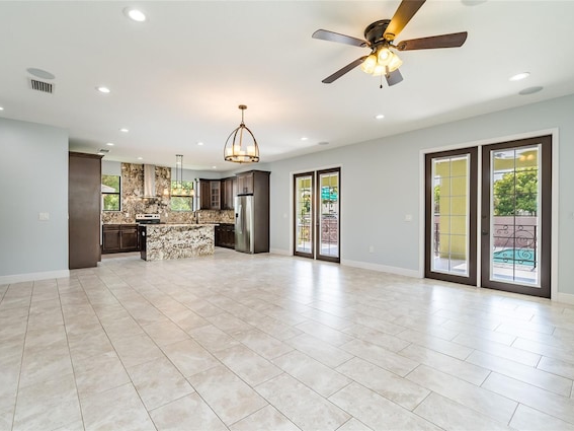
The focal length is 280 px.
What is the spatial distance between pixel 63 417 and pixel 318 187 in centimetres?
669

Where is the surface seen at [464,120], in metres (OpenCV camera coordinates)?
(3.03, -1.63, 4.97)

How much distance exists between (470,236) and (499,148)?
1.49 meters

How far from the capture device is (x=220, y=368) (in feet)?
7.40

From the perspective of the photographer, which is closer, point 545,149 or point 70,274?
point 545,149

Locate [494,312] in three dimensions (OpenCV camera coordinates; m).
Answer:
(2.58, 1.21, 3.62)

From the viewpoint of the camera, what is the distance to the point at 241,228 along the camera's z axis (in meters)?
9.15

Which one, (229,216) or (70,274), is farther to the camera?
(229,216)

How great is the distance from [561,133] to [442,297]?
2.80 m

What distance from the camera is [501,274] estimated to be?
4692 mm

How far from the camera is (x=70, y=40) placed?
2598 mm

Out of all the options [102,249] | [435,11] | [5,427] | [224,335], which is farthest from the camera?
[102,249]

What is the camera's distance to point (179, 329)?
118 inches

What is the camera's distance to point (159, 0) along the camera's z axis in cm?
212

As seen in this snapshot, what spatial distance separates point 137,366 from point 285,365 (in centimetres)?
120

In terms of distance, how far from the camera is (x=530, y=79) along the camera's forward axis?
349 centimetres

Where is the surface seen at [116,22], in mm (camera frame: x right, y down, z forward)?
(-1433, -1617, 2362)

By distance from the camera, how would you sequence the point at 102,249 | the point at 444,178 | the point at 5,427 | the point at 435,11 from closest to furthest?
the point at 5,427, the point at 435,11, the point at 444,178, the point at 102,249

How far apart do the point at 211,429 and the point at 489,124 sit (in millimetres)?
5515

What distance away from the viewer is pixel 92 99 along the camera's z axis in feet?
13.1

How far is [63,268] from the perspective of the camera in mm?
5273

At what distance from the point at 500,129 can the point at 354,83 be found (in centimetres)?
275

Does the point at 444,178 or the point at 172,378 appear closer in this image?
the point at 172,378
